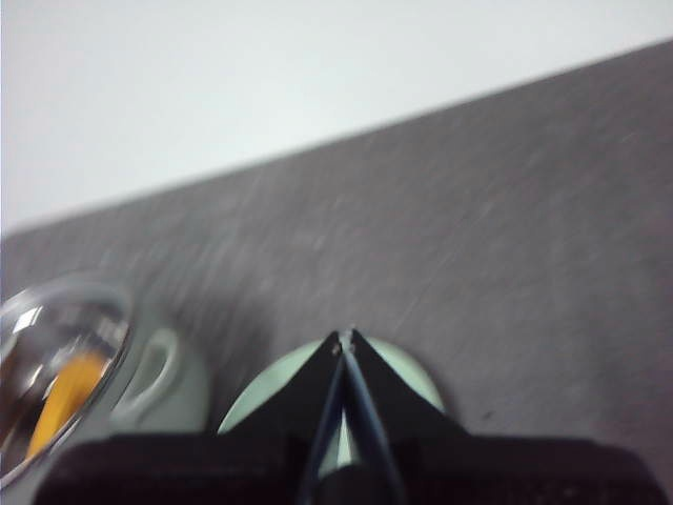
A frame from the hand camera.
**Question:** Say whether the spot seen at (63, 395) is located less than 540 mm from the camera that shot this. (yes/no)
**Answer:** Yes.

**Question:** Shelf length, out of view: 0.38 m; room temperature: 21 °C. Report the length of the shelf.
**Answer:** The shelf is 0.38 m long.

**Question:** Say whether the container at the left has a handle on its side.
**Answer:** Yes, it does.

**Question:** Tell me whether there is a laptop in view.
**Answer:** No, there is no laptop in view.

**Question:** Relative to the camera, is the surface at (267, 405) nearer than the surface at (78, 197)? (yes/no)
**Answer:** Yes.

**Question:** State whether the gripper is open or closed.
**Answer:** Closed.

